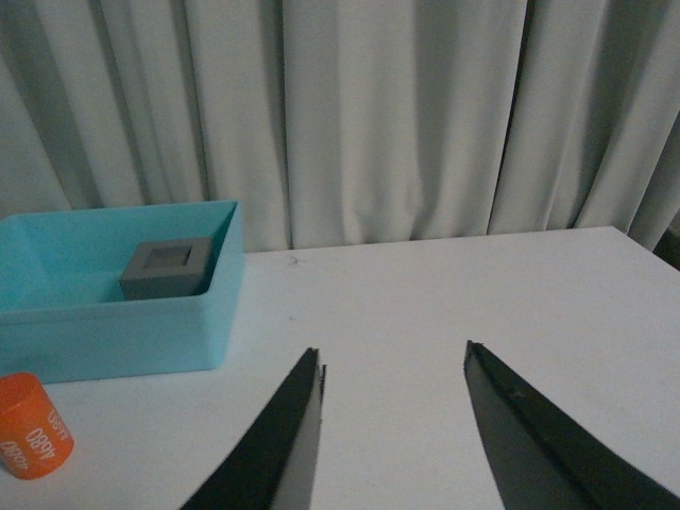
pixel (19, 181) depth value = 57.9 cm
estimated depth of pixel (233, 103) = 55.6 cm
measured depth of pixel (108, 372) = 45.2 cm
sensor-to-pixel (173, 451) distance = 38.2 cm
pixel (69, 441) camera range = 37.7 cm
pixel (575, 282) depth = 59.5 cm
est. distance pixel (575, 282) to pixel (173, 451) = 54.8 cm
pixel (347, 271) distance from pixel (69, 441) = 38.7 cm
